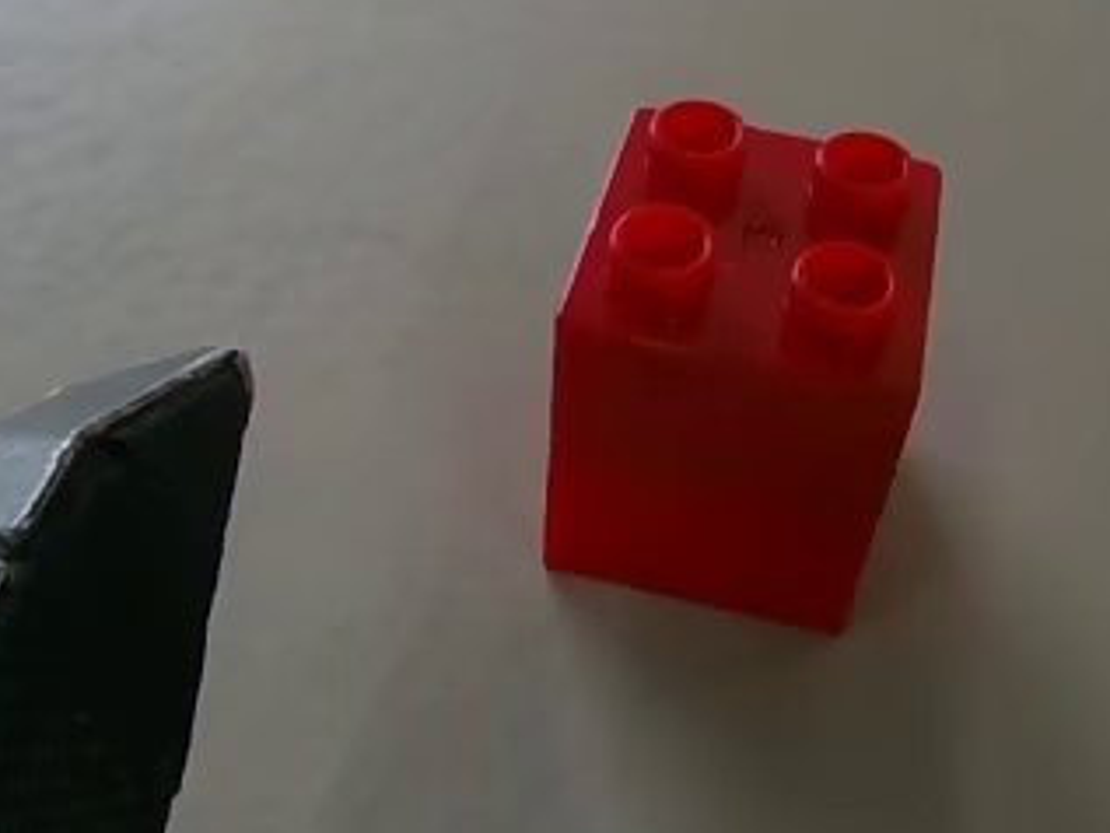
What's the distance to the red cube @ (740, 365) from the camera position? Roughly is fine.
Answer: About 12 cm from the camera.
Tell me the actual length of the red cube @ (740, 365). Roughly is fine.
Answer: Roughly 5 cm.
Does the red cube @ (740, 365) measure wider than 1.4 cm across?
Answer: yes
